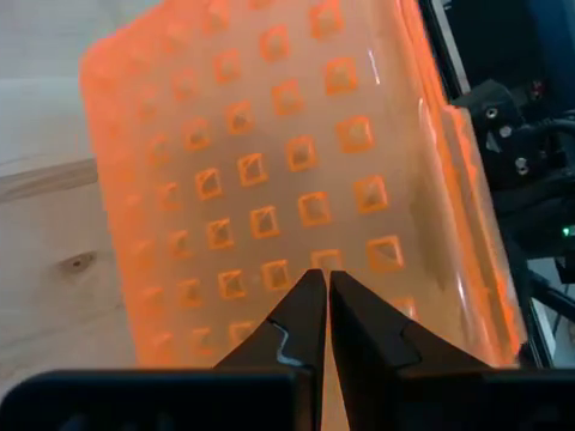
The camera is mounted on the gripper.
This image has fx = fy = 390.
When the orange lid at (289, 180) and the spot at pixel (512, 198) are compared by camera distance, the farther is the spot at pixel (512, 198).
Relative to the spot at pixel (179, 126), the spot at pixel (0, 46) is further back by 4.9 centimetres.
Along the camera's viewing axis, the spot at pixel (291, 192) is 13.3 centimetres out.
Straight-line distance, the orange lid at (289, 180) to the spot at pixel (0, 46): 17.8 centimetres.
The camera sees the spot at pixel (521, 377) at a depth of 3.4 centimetres.
